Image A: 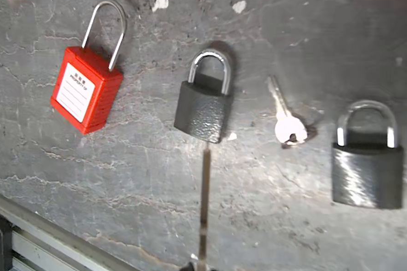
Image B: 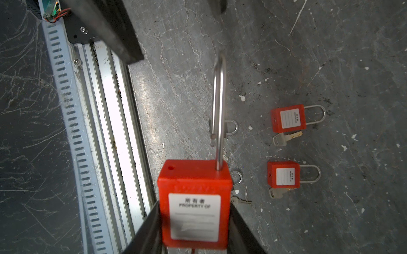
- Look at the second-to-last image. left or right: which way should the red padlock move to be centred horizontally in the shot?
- right
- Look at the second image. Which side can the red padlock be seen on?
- right
